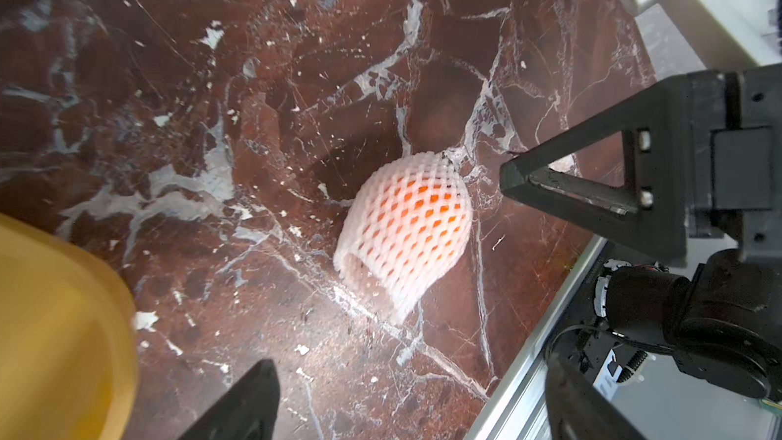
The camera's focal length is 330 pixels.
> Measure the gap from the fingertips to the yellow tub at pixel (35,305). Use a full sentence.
Distance from the claw tips to the yellow tub at pixel (35,305) is estimated at 17.2 centimetres.
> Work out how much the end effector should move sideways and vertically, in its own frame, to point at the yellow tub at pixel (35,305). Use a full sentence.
Move the gripper 16.4 centimetres to the left and 2.0 centimetres down.
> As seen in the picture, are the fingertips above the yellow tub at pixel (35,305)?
No.
